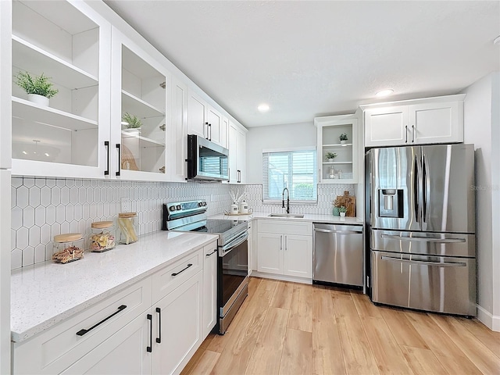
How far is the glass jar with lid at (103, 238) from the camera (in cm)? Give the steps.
Edge pixels: (102, 220), (102, 252)
True size ≈ 20.6 cm
Size in pixels = 252 - 220 = 32 px
Focal length ≈ 220 px
Depth = focal length · true size / size in pixels = 220 · 20.6 / 32 = 141.6 cm
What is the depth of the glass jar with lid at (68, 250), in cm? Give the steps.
Edge pixels: (52, 249), (84, 249)
True size ≈ 17.9 cm
Size in pixels = 84 - 52 = 32 px
Depth = focal length · true size / size in pixels = 220 · 17.9 / 32 = 123.1 cm
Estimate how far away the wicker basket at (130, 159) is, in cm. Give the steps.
Edge pixels: (123, 143), (123, 169)
True size ≈ 17.3 cm
Size in pixels = 169 - 143 = 26 px
Depth = focal length · true size / size in pixels = 220 · 17.3 / 26 = 146.4 cm
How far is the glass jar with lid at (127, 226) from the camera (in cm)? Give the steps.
Edge pixels: (126, 212), (128, 244)
True size ≈ 23.9 cm
Size in pixels = √((128 - 126)² + (244 - 212)²) = 32 px
Depth = focal length · true size / size in pixels = 220 · 23.9 / 32 = 164.3 cm
